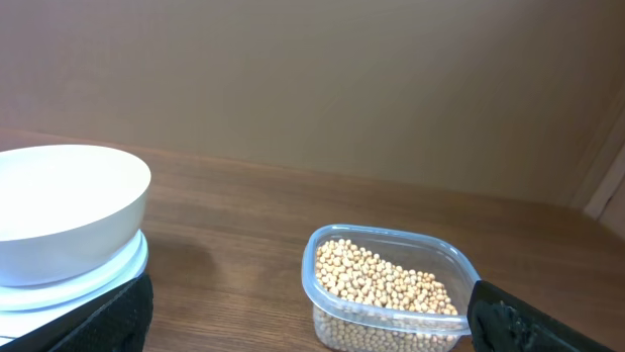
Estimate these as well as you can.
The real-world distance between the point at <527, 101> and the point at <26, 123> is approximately 92.6 cm.
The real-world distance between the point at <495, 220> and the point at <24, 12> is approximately 86.1 cm.
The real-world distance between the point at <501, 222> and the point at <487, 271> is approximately 17.0 cm.
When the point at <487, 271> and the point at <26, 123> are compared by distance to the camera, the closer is the point at <487, 271>.
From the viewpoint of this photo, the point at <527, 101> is 57.7 cm away.
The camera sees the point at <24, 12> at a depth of 53.2 cm.
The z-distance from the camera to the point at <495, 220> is 56.3 cm.
